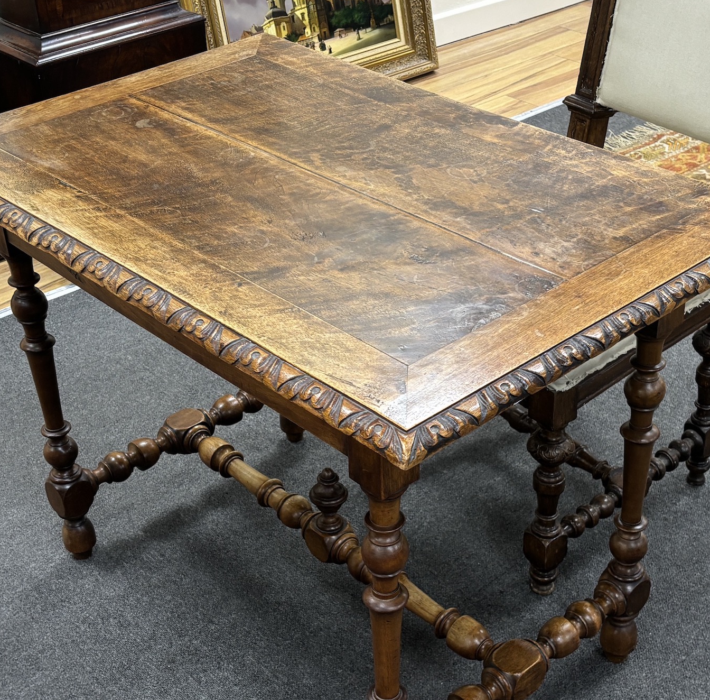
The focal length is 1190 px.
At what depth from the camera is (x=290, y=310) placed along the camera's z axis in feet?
5.19

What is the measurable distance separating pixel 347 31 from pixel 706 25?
2.37 metres

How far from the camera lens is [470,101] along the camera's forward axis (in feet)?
14.3

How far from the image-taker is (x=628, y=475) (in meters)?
2.00

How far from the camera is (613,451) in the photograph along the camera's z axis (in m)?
2.68

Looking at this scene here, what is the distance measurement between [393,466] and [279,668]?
32.7 inches

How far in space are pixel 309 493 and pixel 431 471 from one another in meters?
0.35

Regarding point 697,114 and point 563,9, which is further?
point 563,9

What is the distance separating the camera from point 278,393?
1545 mm

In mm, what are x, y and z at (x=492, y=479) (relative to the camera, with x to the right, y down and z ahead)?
(305, 287, 2633)

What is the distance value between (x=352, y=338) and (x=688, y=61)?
3.75ft

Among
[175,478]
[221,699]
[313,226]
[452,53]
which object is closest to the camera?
[313,226]

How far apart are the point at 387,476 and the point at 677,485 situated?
1.27 m

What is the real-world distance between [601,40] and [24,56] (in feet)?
5.58

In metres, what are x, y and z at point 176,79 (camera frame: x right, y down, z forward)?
(-0.35, -0.54, 2.36)

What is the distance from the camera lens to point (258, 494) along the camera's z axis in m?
2.31

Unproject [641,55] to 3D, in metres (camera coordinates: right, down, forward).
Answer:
(0.57, -0.59, 2.37)

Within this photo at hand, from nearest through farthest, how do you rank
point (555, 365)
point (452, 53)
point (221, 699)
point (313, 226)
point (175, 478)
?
point (555, 365), point (313, 226), point (221, 699), point (175, 478), point (452, 53)

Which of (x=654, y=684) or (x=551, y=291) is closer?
(x=551, y=291)

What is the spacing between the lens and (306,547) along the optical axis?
8.14 feet

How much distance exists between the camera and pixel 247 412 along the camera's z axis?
269cm

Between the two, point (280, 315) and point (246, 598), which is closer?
point (280, 315)

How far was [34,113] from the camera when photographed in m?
2.21
